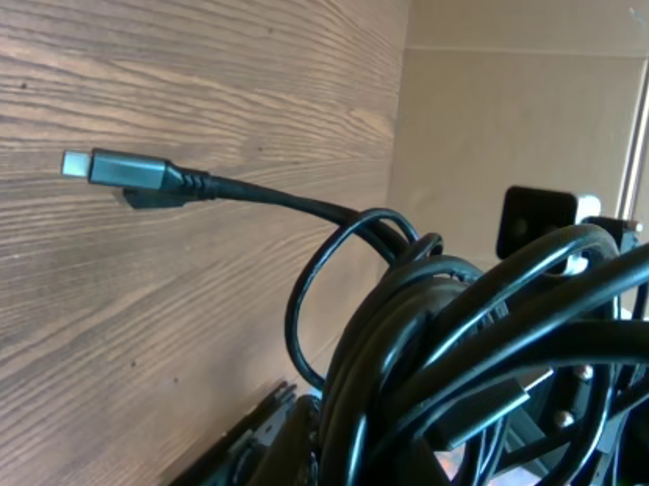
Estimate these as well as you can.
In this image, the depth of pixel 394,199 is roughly 99.9 centimetres.
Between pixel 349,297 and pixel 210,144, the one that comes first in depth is pixel 210,144.
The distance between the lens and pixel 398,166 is 98.7 centimetres.
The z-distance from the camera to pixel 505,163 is 91.0 centimetres.
